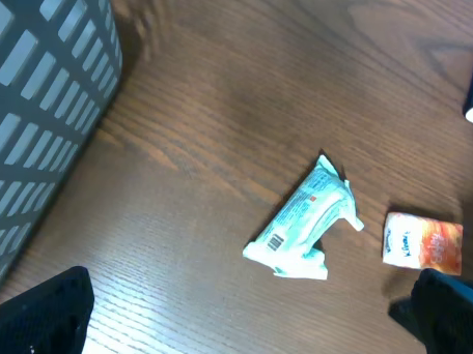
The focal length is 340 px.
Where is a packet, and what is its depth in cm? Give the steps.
Position in the image: (321, 203)
Endpoints: (275, 275), (349, 185)
Span in the image = sqrt((349 - 275)^2 + (275 - 185)^2) = 117 px
True span ≈ 11.2 cm
Distance = focal length * true span / span in the image = 340 * 11.2 / 117 = 32.5 cm
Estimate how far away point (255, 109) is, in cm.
35.9
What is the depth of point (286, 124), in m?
0.362
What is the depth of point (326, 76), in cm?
37.5
